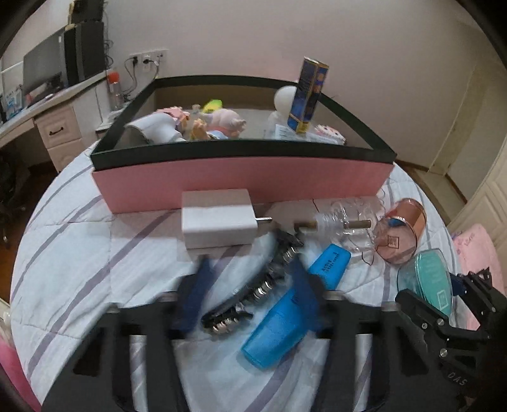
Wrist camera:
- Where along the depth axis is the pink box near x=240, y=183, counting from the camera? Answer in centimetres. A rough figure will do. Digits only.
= 14
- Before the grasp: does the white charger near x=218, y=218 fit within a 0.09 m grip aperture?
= yep
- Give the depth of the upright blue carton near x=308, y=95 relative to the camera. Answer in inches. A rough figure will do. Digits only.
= 6
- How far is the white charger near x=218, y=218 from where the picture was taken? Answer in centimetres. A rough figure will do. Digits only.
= 12
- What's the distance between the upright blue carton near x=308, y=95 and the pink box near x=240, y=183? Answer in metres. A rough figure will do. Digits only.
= 0.11
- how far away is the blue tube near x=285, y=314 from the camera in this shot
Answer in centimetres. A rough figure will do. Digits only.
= 9
